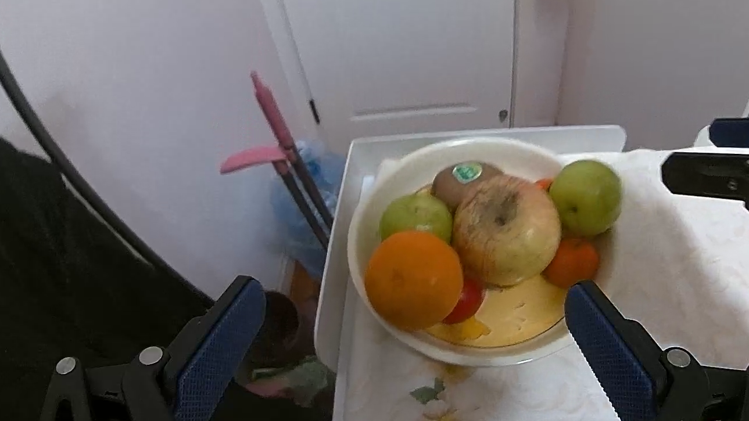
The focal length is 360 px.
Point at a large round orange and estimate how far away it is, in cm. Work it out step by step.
Pixel: (414, 280)
Opposite edges: (384, 318), (443, 241)
Size in pixels = √((443 - 384)² + (318 - 241)²) = 97 px
Physical size ≈ 5.5 cm
Depth = focal length · physical size / size in pixels = 360 · 5.5 / 97 = 20.4 cm
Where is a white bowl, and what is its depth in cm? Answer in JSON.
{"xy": [520, 159], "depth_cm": 30.8}
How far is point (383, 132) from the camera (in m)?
1.41
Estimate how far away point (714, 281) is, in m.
0.22
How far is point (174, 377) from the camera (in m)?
0.06
